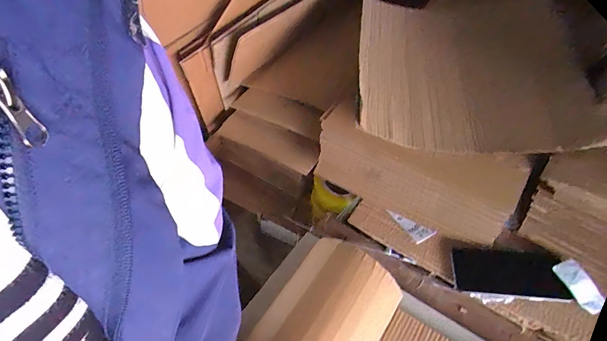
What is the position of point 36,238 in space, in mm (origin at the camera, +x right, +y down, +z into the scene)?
(-99, 25, 126)

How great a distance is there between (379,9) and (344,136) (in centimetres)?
37.3

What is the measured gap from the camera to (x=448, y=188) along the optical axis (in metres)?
0.564

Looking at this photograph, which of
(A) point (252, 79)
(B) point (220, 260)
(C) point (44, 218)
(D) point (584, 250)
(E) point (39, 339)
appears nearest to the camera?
(C) point (44, 218)

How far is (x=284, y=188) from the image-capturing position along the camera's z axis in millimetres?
848

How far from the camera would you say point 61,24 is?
126mm

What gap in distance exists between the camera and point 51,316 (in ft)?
0.490

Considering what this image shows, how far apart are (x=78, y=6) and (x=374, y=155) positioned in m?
0.531

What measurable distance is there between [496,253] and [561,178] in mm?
152

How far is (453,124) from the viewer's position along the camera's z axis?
737mm

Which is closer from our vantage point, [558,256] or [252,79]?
[558,256]

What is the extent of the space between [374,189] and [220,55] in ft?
1.573

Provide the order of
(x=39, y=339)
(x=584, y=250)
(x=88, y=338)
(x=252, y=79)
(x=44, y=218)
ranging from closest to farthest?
1. (x=44, y=218)
2. (x=39, y=339)
3. (x=88, y=338)
4. (x=584, y=250)
5. (x=252, y=79)

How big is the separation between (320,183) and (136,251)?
632 mm

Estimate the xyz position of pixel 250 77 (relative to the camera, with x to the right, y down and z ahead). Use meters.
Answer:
(-0.157, -0.274, 1.006)

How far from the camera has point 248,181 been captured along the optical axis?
2.959ft

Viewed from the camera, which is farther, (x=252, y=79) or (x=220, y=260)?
(x=252, y=79)

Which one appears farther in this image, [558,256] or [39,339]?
[558,256]

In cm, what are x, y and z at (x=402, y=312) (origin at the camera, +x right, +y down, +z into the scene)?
(15.7, 22.5, 53.7)

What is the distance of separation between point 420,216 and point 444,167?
0.393 ft

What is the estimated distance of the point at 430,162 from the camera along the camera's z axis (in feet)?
1.815

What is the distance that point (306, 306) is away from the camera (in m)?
0.483

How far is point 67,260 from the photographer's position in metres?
0.136
